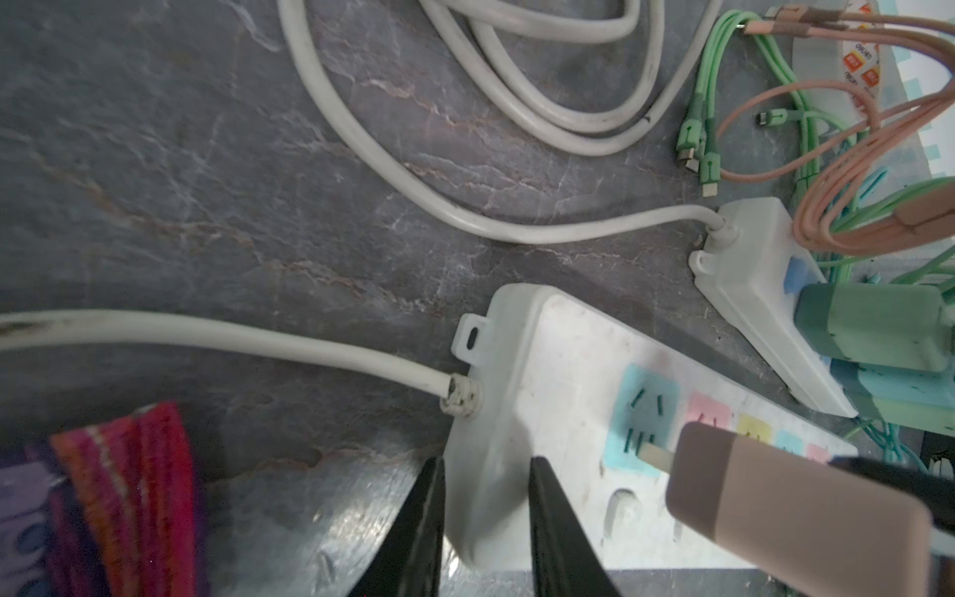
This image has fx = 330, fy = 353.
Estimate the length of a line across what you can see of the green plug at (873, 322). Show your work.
Physical span ≈ 4.4 cm
Opposite edges: (872, 367), (875, 283)
Apparent span = √((875 - 872)² + (367 - 283)²) = 84 px
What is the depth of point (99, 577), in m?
0.063
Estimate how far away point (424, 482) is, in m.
0.082
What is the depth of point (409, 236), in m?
0.109
